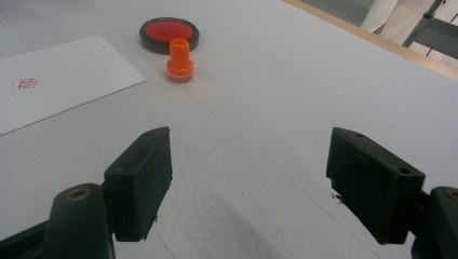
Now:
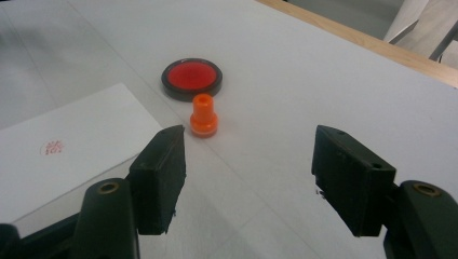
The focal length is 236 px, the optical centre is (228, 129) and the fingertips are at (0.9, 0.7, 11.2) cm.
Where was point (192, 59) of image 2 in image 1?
[171, 18]
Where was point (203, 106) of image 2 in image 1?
[179, 48]
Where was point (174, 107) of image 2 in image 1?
[152, 58]
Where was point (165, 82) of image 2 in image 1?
[143, 35]
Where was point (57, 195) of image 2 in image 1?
[31, 122]
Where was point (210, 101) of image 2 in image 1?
[186, 45]
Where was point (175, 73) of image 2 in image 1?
[153, 28]
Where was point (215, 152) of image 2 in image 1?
[190, 94]
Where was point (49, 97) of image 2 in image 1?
[20, 42]
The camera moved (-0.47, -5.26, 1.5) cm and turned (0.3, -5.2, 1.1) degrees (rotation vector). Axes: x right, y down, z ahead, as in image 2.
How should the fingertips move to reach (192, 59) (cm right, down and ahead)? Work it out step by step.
In image 1: (171, 18)
Lens distortion: small
With the camera's turn undone = (171, 18) rotated by (-0.3, 5.2, -1.1) degrees = (191, 22)
Disparity in y = 22 - 59 = -37 px
Pixels from centre = 22 - 129 = -107 px
Depth = (focal length * move down - pixels from centre * move ahead) / disparity = (236 * (-5.26) - (-107) * 1.5) / (-37) = (-1241.36 - (-160.5)) / (-37) = -1080.86 / (-37) = 29.2 cm
Right of the camera = (x - centre x) * depth / focal length = (192 - 228) * 29.2 / 236 = -4.5 cm
Down from the camera = (y - centre y) * depth / focal length = (59 - 129) * 29.2 / 236 = -8.7 cm
From the fingertips = (right, down, depth) - fingertips = (-4.5, -8.7, 29.2) - (0.9, 0.7, 11.2) = (-5.4, -9.4, 18.0) cm
If I closed now, would that point be between the fingertips? no
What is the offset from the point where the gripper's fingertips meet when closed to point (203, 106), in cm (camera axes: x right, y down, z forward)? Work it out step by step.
In image 1: (179, 48)
Lens distortion: small
With the camera's turn undone = (179, 48) rotated by (-0.3, 5.2, -1.1) degrees = (200, 51)
Disparity in y = 51 - 106 = -55 px
Pixels from centre = 51 - 129 = -78 px
Depth = (focal length * move down - pixels from centre * move ahead) / disparity = (236 * (-5.26) - (-78) * 1.5) / (-55) = (-1241.36 - (-117)) / (-55) = -1124.36 / (-55) = 20.4 cm
Right of the camera = (x - centre x) * depth / focal length = (203 - 228) * 20.4 / 236 = -2.2 cm
Down from the camera = (y - centre y) * depth / focal length = (106 - 129) * 20.4 / 236 = -2.0 cm
From the fingertips = (right, down, depth) - fingertips = (-2.2, -2.0, 20.4) - (0.9, 0.7, 11.2) = (-3.1, -2.7, 9.2) cm
If I closed now, would that point be between the fingertips? no
